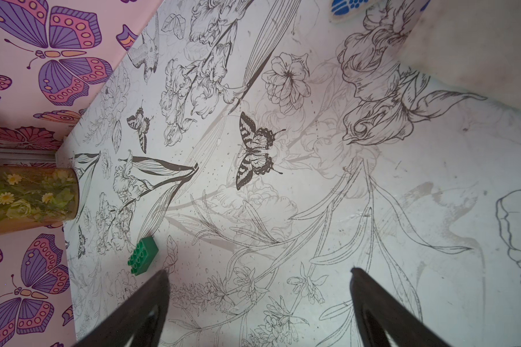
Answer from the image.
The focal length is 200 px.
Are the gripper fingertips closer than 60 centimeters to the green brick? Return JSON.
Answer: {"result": true}
